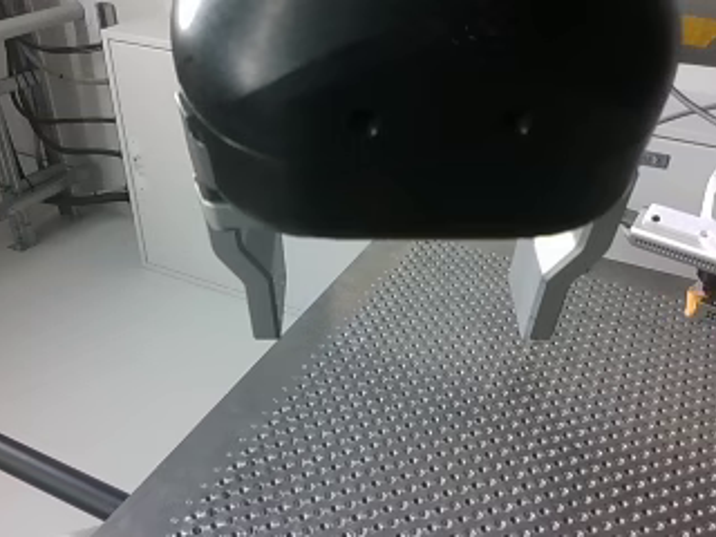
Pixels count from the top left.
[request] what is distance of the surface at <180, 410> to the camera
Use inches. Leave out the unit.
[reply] 64.0
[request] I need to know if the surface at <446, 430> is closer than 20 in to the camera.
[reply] No
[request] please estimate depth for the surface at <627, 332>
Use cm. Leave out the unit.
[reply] 80.5
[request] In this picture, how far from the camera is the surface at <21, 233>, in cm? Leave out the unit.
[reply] 219.9
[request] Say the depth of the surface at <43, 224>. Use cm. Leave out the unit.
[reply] 235.7
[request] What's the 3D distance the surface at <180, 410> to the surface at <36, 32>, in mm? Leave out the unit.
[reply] 1220
